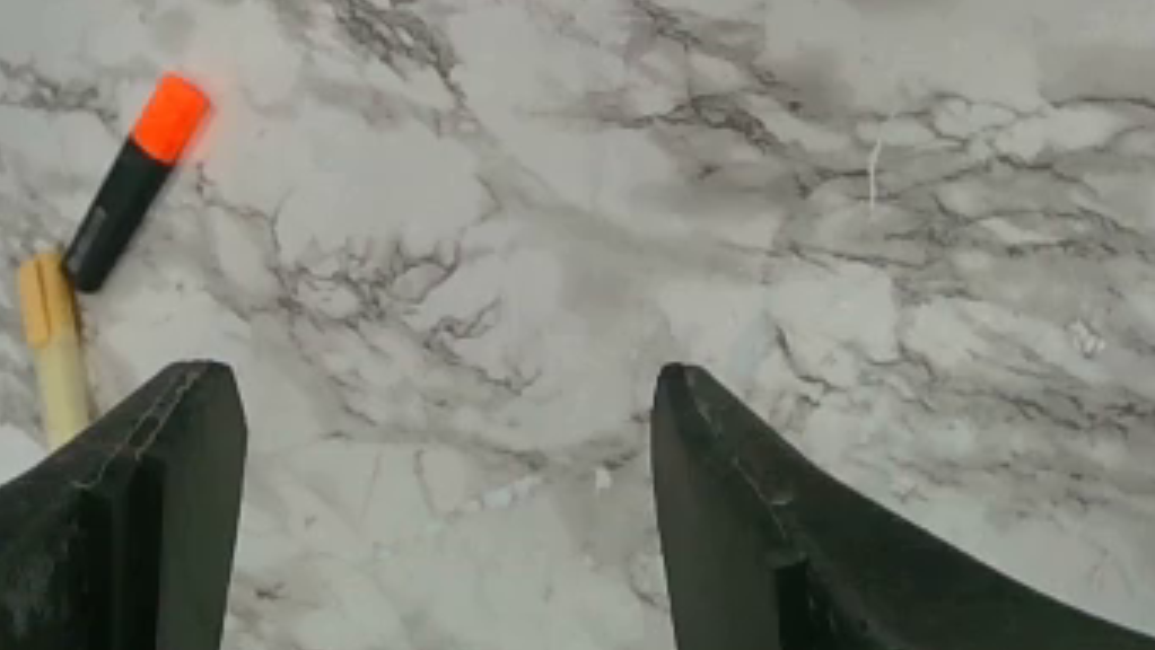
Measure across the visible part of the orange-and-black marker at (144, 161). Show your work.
Real size ≈ 10.6 cm
Edges: (72, 283), (190, 85)
Size in the image = √((190 - 72)² + (283 - 85)²) = 230 px
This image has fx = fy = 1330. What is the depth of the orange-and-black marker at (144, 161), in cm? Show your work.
Depth = focal length · real size / size in the image = 1330 · 10.6 / 230 = 61.3 cm
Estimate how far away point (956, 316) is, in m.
0.40
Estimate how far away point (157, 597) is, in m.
0.11
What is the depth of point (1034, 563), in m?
0.38
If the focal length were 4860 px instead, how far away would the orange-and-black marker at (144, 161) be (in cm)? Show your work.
Depth = focal length · real size / size in the image = 4860 · 10.6 / 230 = 224.0 cm
